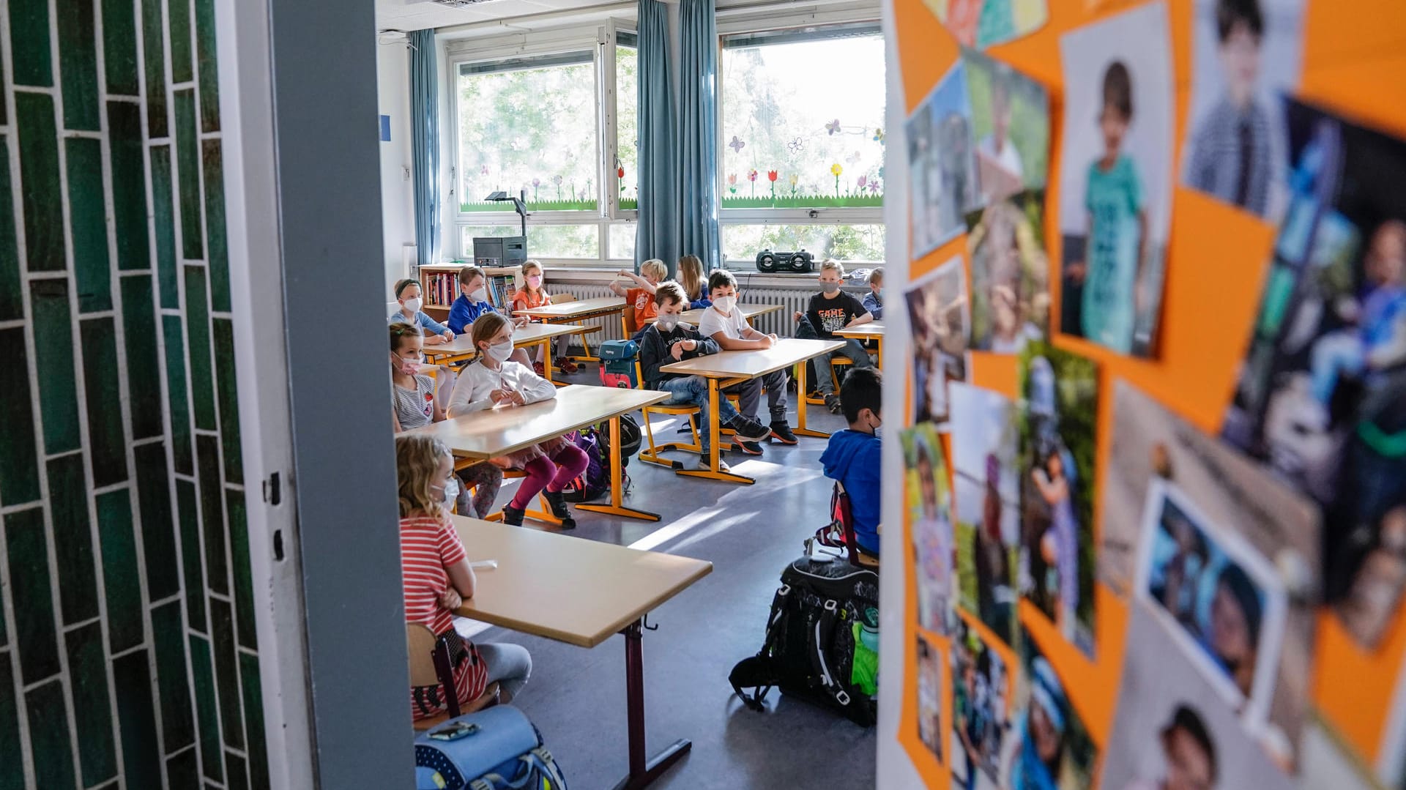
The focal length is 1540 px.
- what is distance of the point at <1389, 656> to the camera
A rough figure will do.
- ~5 feet
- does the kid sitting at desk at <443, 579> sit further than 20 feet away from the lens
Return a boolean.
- false
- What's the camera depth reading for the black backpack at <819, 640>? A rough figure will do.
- ~15 feet
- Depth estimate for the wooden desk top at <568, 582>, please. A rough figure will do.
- ~13 feet
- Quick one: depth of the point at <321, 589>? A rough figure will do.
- ~10 feet
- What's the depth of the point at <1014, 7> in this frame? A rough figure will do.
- ~6 feet
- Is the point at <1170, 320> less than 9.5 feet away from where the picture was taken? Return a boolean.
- true
